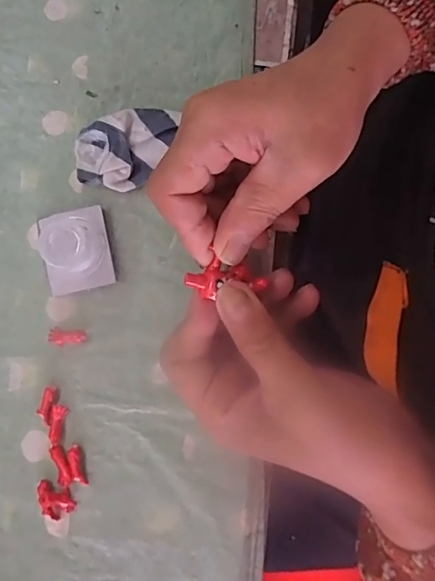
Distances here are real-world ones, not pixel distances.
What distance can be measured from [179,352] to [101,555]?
0.438 feet

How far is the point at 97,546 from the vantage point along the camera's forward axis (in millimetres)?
316

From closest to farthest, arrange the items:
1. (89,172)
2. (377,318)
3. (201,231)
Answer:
1. (201,231)
2. (89,172)
3. (377,318)

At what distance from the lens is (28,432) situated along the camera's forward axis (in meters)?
0.312

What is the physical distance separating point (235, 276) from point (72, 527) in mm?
178

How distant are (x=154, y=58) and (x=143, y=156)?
71mm

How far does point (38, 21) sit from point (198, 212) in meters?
0.198

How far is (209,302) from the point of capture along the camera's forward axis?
0.268m

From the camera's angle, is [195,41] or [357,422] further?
[195,41]

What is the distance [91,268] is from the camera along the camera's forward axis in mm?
304

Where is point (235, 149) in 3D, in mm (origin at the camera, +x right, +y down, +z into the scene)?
(8, -67, 230)

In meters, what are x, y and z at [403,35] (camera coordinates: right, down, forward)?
(0.094, -0.131, 0.248)

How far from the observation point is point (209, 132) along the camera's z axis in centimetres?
22.1

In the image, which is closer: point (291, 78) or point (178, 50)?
point (291, 78)

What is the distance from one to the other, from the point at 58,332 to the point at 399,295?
223 millimetres

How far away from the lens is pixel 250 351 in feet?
0.847

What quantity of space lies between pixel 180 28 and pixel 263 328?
21.0cm

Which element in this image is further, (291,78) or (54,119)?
(54,119)

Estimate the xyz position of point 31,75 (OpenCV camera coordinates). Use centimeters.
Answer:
(-12.8, -14.7, 30.8)

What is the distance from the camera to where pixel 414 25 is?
24.7cm

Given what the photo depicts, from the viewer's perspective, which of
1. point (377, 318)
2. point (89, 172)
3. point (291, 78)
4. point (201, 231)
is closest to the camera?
point (291, 78)

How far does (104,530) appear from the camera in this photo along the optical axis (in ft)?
1.036

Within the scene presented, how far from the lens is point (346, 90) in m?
0.231
